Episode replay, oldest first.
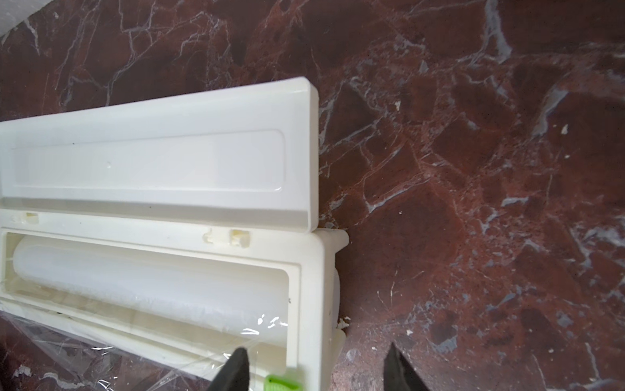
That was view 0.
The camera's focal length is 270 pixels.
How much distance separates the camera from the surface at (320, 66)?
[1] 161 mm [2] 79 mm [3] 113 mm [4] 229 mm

4

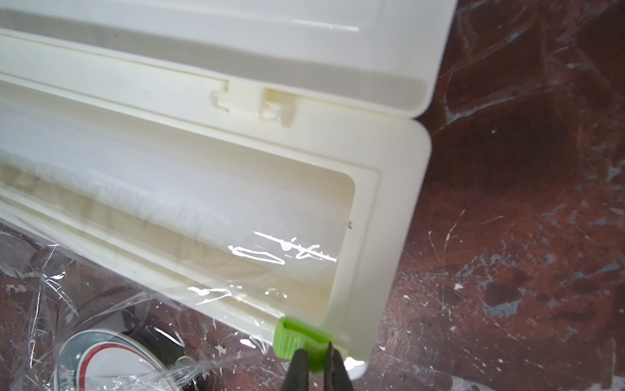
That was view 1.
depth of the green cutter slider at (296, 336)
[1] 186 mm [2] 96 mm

2

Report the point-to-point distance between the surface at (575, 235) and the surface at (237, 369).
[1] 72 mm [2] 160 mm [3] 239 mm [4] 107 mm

3

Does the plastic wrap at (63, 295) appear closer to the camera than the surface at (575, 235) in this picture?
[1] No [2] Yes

1

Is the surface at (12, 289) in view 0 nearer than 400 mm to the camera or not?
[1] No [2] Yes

2

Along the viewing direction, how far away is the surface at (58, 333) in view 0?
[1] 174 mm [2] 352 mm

2

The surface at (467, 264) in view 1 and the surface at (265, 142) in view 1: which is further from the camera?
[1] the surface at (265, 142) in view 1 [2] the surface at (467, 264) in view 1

2

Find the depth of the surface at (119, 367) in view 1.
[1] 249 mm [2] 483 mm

1

